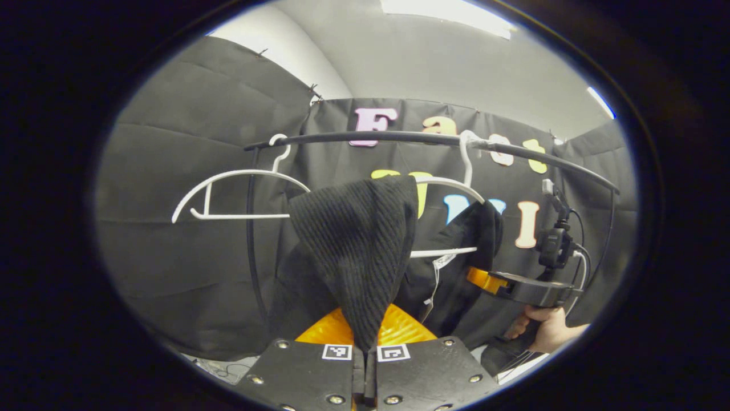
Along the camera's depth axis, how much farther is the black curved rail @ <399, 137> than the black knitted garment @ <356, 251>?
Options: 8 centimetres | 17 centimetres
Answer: 17 centimetres
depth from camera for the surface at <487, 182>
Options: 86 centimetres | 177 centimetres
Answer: 86 centimetres
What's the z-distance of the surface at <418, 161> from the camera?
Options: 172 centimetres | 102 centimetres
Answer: 102 centimetres
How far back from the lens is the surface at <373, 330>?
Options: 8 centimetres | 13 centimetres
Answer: 8 centimetres
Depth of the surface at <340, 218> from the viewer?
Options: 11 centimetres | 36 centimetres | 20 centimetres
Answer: 11 centimetres
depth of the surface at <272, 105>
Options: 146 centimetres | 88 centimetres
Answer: 88 centimetres
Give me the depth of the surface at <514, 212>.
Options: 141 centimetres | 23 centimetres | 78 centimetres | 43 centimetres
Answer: 78 centimetres
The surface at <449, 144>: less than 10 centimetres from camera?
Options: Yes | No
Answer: No
